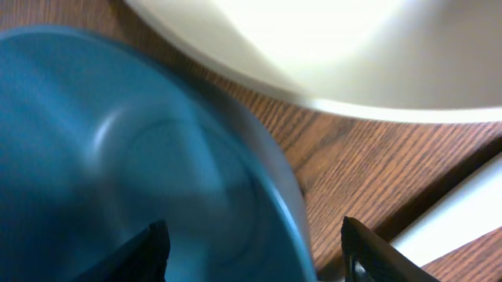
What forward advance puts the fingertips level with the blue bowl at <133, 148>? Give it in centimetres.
6.0 cm.
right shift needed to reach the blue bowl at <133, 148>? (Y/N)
N.
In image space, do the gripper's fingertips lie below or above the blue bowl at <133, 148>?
Below.
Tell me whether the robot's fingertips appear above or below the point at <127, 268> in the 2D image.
Above.
